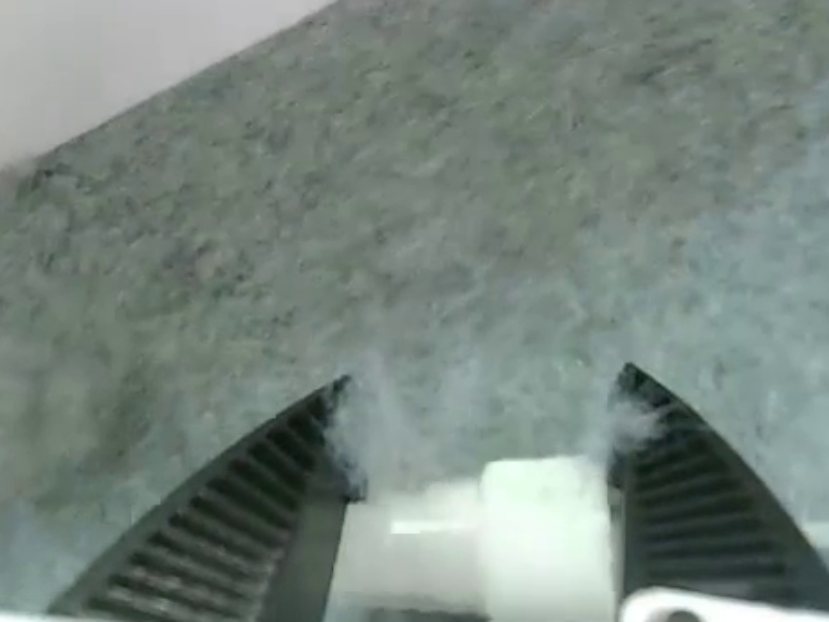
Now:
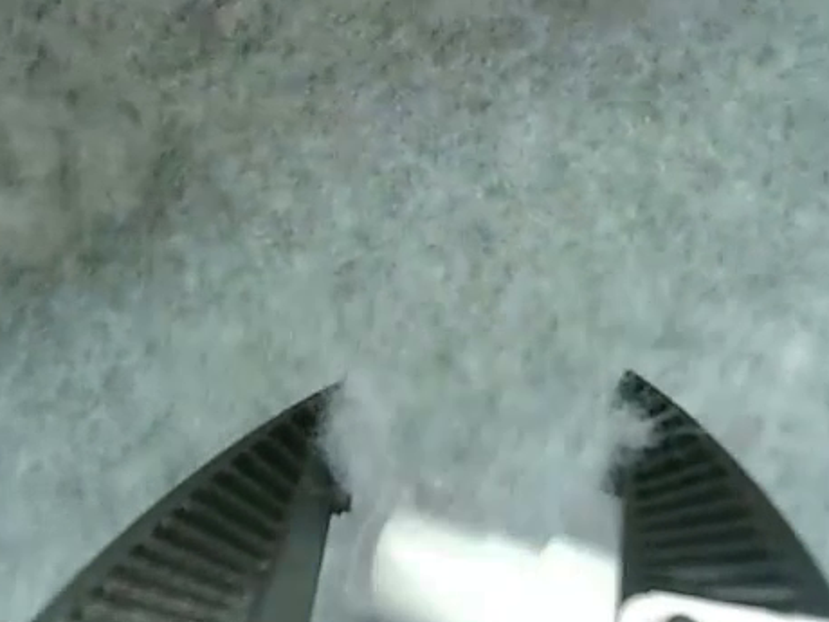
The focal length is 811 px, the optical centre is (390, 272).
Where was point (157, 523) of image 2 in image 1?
on the gripper
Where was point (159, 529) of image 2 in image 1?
on the gripper
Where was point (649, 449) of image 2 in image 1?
on the gripper
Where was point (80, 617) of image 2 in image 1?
on the gripper
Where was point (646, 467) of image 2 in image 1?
on the gripper
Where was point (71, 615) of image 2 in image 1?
on the gripper
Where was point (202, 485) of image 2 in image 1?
on the gripper
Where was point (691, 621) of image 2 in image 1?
on the gripper
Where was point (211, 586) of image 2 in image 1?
on the gripper
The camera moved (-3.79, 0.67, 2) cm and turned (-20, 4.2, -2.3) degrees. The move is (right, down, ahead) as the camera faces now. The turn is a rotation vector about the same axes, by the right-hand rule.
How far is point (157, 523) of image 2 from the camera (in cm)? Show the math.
Match in image 1: it moves with the camera, so can't triangulate
Depth by eye ≈ 9.5 cm
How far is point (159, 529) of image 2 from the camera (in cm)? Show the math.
Match in image 1: it moves with the camera, so can't triangulate
Depth by eye ≈ 9.4 cm
